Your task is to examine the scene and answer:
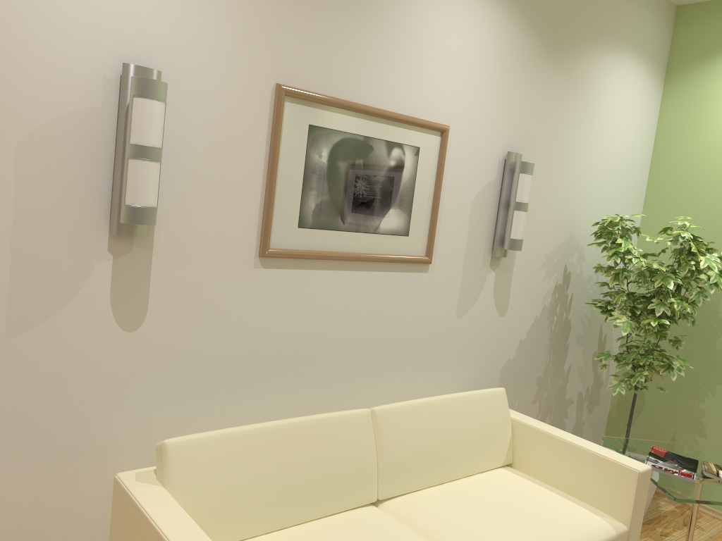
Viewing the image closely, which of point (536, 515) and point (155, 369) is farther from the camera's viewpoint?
point (536, 515)

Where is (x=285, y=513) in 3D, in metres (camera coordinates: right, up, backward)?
(-0.28, -0.90, -2.32)

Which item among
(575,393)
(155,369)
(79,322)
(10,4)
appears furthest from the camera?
(575,393)

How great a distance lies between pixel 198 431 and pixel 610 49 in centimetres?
330

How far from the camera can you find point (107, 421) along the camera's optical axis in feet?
7.47

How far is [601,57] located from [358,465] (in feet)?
9.52

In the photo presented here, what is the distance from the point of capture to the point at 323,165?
2686 millimetres

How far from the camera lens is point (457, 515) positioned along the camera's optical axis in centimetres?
259

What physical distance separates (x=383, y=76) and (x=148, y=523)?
2.02 m

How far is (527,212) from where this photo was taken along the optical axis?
12.0 feet

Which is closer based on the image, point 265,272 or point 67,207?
point 67,207

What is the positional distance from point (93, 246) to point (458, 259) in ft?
6.12

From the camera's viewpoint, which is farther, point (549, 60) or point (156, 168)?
point (549, 60)

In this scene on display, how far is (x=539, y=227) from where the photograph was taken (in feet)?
12.3

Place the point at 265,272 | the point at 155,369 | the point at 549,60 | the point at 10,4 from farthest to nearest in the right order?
the point at 549,60, the point at 265,272, the point at 155,369, the point at 10,4

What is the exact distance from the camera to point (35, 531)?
2178 mm

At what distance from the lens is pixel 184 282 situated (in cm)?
238

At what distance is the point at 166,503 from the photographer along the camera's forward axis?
1.97m

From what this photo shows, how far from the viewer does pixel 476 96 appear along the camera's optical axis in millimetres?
3220

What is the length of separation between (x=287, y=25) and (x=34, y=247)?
1.26 metres

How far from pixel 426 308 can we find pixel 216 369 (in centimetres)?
118

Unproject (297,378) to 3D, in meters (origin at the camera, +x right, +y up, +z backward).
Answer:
(-0.28, -0.48, -2.79)

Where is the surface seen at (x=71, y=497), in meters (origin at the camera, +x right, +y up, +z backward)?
(-1.04, -0.81, -2.24)
